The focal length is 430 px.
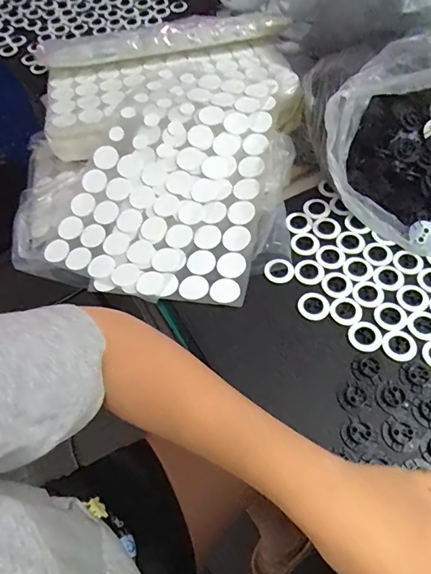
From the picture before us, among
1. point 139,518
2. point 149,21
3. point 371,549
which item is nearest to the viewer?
point 371,549

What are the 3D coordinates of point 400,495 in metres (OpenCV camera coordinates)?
(0.114, 0.129, 0.267)

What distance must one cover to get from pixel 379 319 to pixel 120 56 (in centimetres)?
44.2

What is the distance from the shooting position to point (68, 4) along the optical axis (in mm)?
685

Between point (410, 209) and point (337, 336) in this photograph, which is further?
point (410, 209)

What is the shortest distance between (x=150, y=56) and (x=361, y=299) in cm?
39.9

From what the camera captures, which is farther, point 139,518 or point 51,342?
point 139,518

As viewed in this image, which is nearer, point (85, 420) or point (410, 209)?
point (85, 420)

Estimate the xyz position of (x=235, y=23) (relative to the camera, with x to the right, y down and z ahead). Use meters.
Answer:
(0.025, -0.328, 0.536)

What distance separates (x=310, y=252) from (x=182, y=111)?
218 mm

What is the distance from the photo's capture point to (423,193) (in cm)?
43.3

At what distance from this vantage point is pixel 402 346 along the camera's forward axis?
1.217 ft

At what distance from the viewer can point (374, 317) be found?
38.7cm

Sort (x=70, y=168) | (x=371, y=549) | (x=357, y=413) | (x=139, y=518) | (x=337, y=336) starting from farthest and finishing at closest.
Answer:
(x=139, y=518), (x=70, y=168), (x=337, y=336), (x=357, y=413), (x=371, y=549)

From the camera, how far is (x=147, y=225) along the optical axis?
18.26 inches

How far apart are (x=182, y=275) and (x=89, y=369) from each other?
0.499 feet

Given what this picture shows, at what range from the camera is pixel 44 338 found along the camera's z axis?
291 millimetres

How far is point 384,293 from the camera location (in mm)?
400

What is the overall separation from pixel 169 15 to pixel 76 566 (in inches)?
28.55

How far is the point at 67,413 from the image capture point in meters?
0.298

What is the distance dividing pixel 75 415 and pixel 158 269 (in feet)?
0.572

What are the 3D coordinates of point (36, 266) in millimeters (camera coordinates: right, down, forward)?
(-205, -24, 496)

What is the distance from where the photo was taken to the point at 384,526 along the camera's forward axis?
25.8cm
